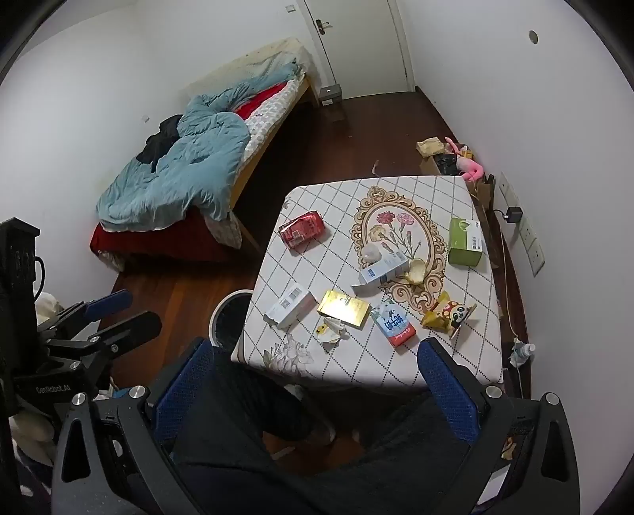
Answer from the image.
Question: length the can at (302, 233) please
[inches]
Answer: 4.3 in

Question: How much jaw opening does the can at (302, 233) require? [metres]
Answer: 0.061 m

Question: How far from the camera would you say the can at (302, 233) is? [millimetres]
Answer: 606 mm

